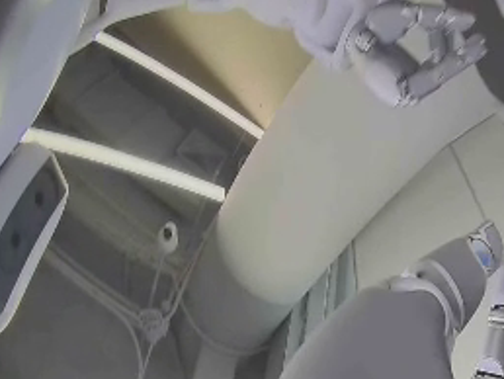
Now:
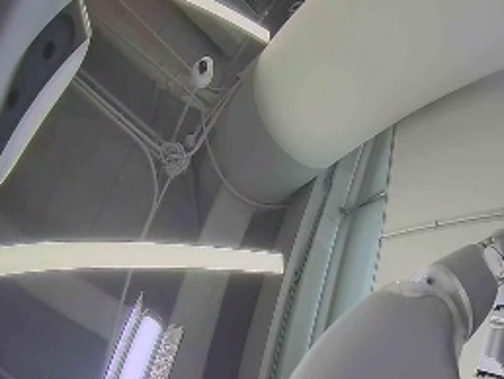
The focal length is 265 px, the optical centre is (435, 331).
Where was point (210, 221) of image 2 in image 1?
[197, 378]
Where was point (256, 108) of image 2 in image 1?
[223, 260]
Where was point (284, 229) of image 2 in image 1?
[269, 370]
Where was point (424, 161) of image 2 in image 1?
[386, 265]
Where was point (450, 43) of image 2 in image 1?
[383, 150]
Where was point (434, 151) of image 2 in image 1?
[392, 252]
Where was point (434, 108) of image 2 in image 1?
[384, 214]
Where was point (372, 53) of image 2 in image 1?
[317, 182]
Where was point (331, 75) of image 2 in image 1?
[285, 213]
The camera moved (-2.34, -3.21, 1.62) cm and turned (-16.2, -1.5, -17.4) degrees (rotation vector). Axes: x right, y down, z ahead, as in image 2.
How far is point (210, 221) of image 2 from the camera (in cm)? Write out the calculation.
In image 1: (197, 378)
Lens distortion: too large to triangulate
Estimated depth: about 124.0 cm
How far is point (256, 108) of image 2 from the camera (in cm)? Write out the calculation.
In image 1: (223, 260)
Lens distortion: too large to triangulate
Estimated depth: about 108.2 cm
